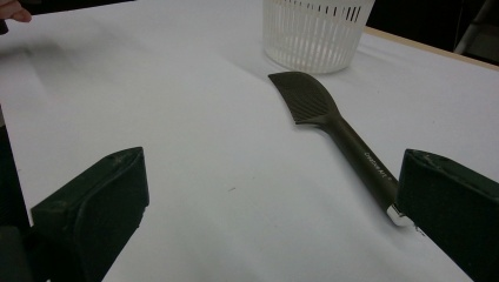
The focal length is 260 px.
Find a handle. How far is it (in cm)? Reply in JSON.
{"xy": [373, 173], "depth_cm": 18.1}
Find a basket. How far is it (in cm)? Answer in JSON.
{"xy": [312, 27], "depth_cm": 28.1}
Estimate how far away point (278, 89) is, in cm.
29.3
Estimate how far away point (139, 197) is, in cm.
7.6
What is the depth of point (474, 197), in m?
0.066
